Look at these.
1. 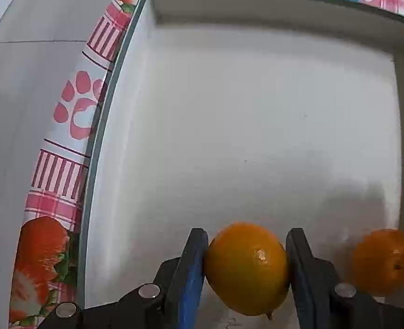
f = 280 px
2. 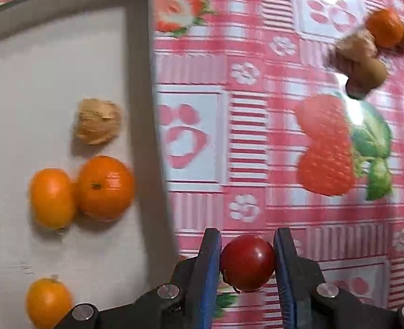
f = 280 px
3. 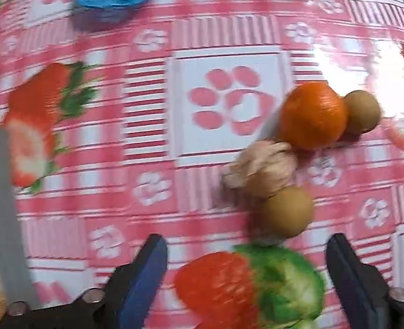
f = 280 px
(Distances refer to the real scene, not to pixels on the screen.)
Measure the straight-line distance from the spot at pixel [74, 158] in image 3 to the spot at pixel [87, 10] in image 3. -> 113 mm.
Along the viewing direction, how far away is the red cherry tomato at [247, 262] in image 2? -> 109 mm.
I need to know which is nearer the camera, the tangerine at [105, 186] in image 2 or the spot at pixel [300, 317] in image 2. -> The spot at pixel [300, 317] in image 2.
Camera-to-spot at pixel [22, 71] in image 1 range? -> 966 mm.
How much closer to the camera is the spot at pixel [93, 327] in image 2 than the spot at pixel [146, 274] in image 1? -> 102 mm.
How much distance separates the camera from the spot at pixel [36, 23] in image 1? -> 1009 mm.
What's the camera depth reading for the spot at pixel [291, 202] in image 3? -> 131 mm.
